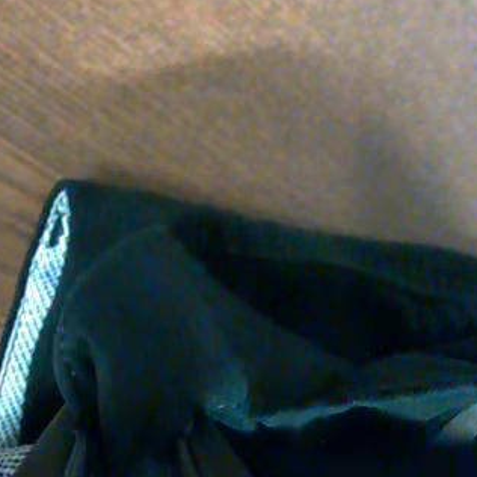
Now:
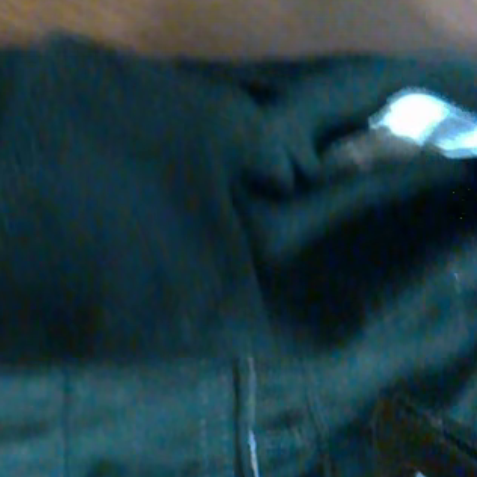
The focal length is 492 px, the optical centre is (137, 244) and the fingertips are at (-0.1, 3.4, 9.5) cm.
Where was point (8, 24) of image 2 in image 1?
[152, 160]
